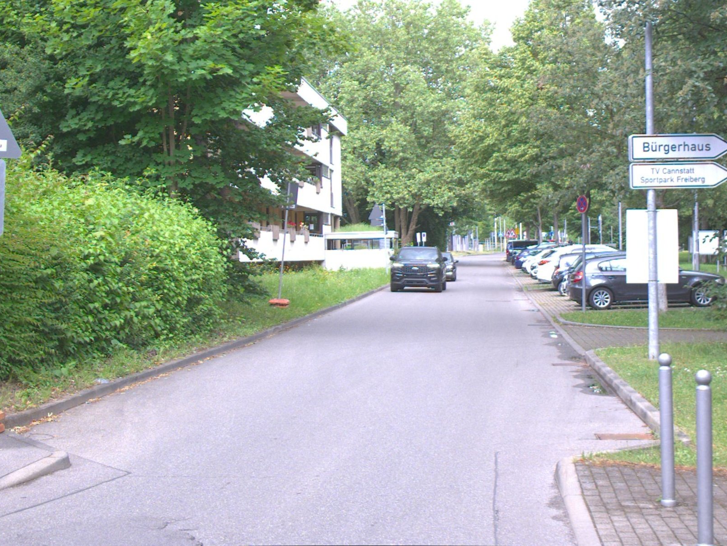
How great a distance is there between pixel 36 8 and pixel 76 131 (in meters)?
2.35

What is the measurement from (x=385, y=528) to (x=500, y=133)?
51.8 m

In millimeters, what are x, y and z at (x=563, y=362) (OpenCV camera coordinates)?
(3047, 1349, 23728)

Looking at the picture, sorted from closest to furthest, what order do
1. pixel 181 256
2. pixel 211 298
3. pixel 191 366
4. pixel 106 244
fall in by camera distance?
pixel 106 244
pixel 191 366
pixel 181 256
pixel 211 298

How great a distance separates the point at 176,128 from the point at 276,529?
1950cm

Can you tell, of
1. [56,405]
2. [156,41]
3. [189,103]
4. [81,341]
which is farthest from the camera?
[189,103]

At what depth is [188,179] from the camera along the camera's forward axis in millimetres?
28268

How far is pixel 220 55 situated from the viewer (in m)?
26.5

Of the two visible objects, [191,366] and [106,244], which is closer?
[106,244]

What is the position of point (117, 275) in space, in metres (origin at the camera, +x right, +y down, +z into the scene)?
(-3.01, 0.03, 19.06)

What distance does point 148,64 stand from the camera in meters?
27.5

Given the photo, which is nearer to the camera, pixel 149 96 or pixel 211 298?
pixel 211 298

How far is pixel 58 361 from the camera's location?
1689cm

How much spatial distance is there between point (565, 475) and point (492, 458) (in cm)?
118

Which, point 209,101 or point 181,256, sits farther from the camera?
point 209,101

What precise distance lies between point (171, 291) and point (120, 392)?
16.3ft

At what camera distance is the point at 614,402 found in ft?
56.3

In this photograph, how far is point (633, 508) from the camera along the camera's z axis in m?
9.56

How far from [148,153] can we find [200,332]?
20.1 ft

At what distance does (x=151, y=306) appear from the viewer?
2048 centimetres

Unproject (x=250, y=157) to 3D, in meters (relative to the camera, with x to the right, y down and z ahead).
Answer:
(-2.11, -2.14, 29.05)

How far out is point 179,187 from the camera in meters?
28.2

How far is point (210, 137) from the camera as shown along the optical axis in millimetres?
27992
